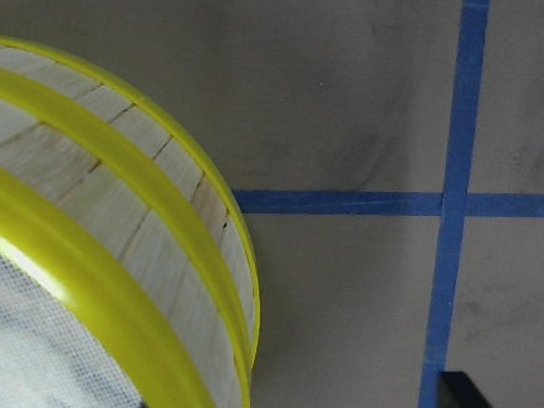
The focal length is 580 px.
distance camera point column 101, row 67
Answer in centimeters. Answer in JSON.
=> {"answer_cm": 21.5}
distance camera point column 273, row 392
Answer in centimeters. Answer in JSON.
=> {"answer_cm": 26.5}
distance camera point column 142, row 136
Answer in centimeters. Answer in JSON.
=> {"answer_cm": 17.6}
distance camera point column 524, row 220
Answer in centimeters. Answer in JSON.
=> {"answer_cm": 23.5}
